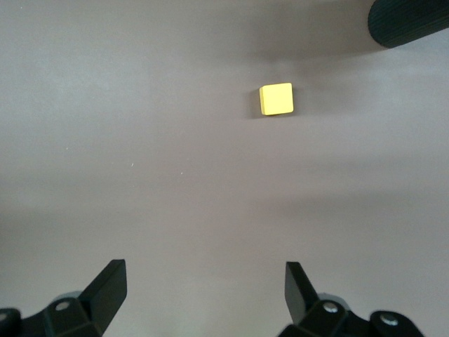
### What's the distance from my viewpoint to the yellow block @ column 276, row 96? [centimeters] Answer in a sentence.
Looking through the camera, the yellow block @ column 276, row 96 is about 46 cm away.

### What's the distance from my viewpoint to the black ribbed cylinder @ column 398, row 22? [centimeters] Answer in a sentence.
Looking through the camera, the black ribbed cylinder @ column 398, row 22 is about 41 cm away.

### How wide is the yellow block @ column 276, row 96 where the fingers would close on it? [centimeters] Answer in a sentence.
To fit around the yellow block @ column 276, row 96, the fingers should spread 5 cm.

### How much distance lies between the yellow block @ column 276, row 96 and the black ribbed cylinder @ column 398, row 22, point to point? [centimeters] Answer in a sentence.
Measured point to point, the yellow block @ column 276, row 96 and the black ribbed cylinder @ column 398, row 22 are 21 cm apart.

